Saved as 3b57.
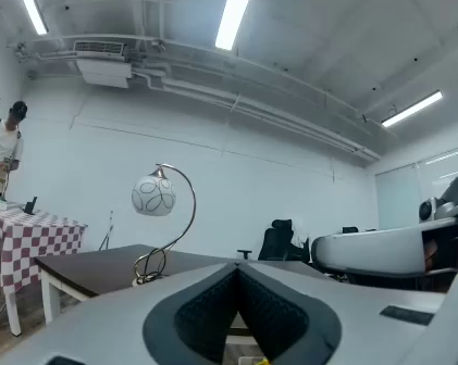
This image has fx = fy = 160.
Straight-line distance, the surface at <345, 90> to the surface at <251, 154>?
240 centimeters
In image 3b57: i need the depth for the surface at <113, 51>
153 centimeters
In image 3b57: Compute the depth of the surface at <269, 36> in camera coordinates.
194 centimeters
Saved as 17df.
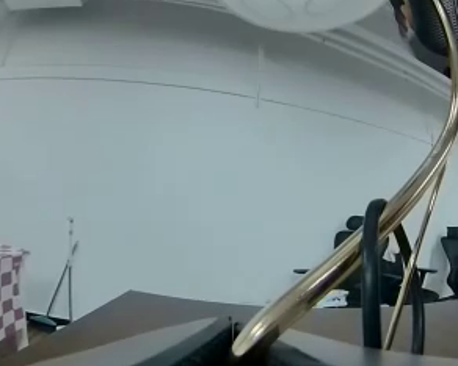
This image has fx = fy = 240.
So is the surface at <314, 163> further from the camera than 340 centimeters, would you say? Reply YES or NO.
NO
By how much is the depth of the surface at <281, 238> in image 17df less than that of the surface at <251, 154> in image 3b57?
73 centimeters
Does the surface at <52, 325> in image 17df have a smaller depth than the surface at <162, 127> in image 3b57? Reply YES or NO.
YES
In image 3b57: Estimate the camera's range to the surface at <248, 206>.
246 centimeters
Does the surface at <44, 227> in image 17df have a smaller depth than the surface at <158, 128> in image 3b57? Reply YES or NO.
YES
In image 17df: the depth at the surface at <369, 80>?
234 centimeters
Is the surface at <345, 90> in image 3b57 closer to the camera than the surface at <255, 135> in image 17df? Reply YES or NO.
NO
